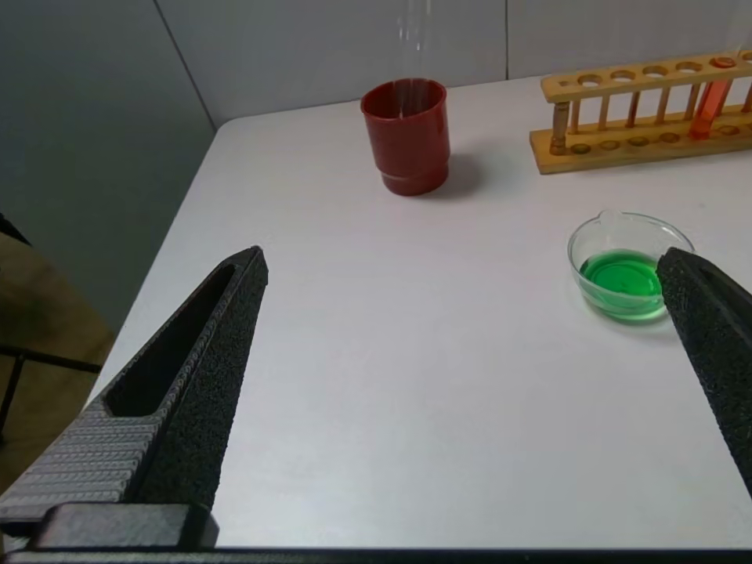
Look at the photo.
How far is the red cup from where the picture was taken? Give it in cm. roughly 45.9 cm
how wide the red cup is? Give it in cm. roughly 7.5 cm
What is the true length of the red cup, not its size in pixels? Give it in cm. roughly 11.7 cm
